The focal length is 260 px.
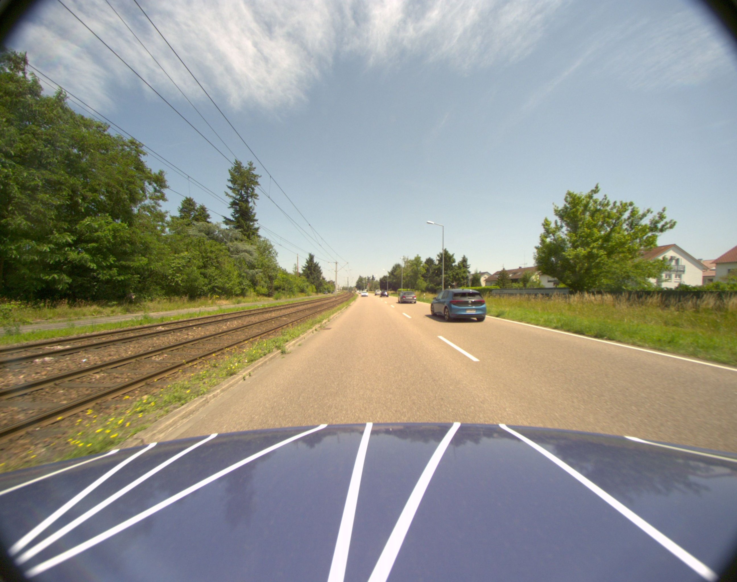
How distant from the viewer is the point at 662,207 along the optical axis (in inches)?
812

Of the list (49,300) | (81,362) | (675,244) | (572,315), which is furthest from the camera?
(675,244)

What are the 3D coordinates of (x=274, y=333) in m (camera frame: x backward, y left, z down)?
(-10.13, 3.72, 1.55)

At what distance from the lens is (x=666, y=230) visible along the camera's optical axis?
20699 millimetres

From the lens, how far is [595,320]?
11.4 meters

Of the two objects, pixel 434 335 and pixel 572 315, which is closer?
pixel 434 335

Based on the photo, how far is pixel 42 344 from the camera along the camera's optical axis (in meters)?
7.78

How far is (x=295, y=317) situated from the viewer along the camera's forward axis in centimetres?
1636

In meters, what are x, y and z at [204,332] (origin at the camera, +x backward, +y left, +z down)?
(-10.33, 6.60, 1.52)

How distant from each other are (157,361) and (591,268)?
30.6m

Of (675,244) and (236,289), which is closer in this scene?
(236,289)

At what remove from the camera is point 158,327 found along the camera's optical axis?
11.3 m

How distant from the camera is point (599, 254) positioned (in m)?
21.4

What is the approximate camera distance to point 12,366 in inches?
206

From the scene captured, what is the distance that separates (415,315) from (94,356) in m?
14.0

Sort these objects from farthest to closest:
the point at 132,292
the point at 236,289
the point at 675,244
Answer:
1. the point at 675,244
2. the point at 236,289
3. the point at 132,292

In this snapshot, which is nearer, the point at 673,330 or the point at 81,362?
the point at 81,362

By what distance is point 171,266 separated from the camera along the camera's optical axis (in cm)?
2345

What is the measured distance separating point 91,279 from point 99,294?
49.5 inches

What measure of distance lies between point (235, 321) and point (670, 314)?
1911cm

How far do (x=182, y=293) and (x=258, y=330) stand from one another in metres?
19.6

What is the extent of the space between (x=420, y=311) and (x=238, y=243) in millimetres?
36443

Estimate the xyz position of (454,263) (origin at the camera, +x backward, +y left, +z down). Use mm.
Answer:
(-52833, -17256, -6182)
